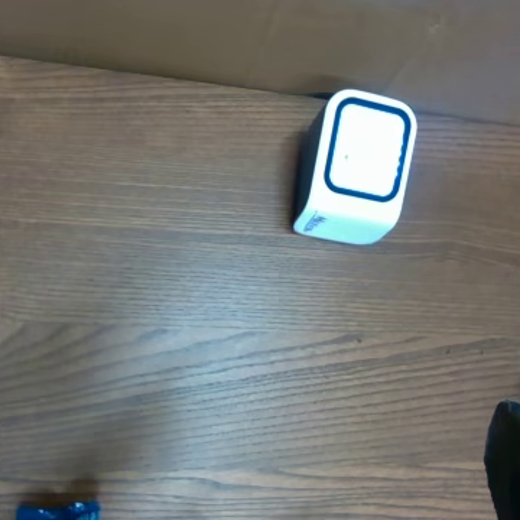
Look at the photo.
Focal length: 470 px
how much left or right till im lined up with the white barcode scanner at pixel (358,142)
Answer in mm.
110 right
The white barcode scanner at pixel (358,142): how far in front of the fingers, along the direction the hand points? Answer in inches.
13.8
